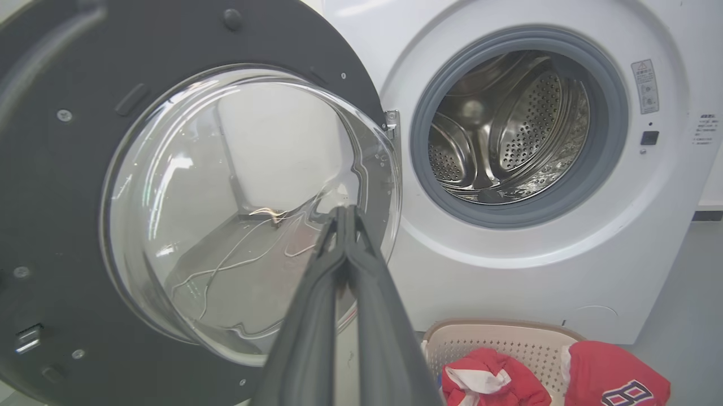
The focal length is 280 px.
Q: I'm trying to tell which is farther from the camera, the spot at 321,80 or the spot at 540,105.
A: Ranking the spot at 321,80 and the spot at 540,105 by depth, the farther comes out as the spot at 540,105.
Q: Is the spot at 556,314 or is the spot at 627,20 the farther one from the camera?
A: Out of the spot at 556,314 and the spot at 627,20, the one further from the camera is the spot at 556,314.
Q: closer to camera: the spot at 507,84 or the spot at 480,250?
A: Of the spot at 480,250 and the spot at 507,84, the one nearer the lens is the spot at 480,250.
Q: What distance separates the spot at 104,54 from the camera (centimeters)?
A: In camera coordinates, the spot at 104,54 has a depth of 17.9 cm.
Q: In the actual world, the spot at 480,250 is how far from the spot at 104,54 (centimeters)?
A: As the crow flies, the spot at 480,250 to the spot at 104,54 is 59.7 cm.
